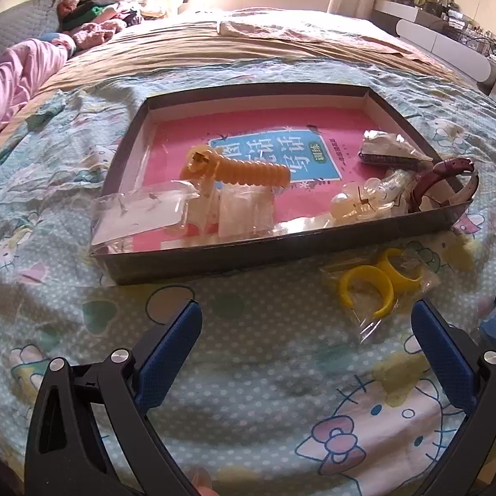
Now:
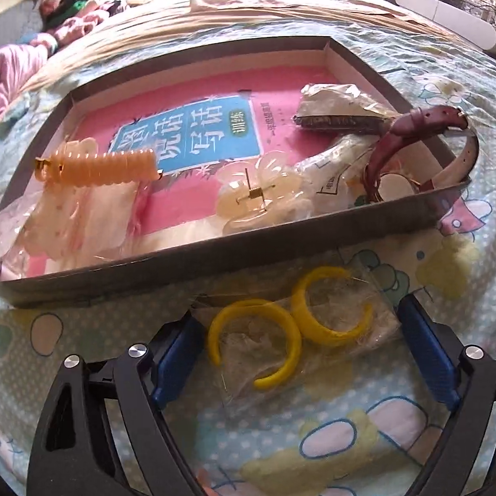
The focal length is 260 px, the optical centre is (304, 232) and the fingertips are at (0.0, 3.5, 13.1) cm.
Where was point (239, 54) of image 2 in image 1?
[298, 94]
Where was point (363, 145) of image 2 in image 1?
[408, 177]
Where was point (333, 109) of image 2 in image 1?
[387, 151]
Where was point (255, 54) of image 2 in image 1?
[310, 95]
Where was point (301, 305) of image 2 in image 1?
[390, 268]
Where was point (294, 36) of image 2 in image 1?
[341, 85]
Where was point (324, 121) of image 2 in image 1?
[381, 158]
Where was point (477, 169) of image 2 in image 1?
[475, 193]
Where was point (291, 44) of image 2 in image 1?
[339, 91]
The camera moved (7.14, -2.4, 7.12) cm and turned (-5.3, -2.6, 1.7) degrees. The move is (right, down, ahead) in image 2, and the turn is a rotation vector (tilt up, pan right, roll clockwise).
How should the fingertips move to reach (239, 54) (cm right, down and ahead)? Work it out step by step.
In image 1: (298, 94)
Lens distortion: too large to triangulate
Depth: about 21.7 cm
Right of the camera: about -6.8 cm
Down from the camera: about -18.5 cm
Offset = (right, down, depth) - fingertips = (-6.8, -18.5, 21.7) - (0.0, 3.5, 13.1) = (-6.8, -22.0, 8.6) cm
Between the fingers? no
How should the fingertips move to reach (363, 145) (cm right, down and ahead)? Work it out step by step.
In image 1: (408, 177)
Lens distortion: too large to triangulate
Depth: about 14.3 cm
Right of the camera: about 3.4 cm
Down from the camera: about -5.1 cm
Offset = (right, down, depth) - fingertips = (3.4, -5.1, 14.3) - (0.0, 3.5, 13.1) = (3.4, -8.6, 1.2) cm
Between the fingers? no
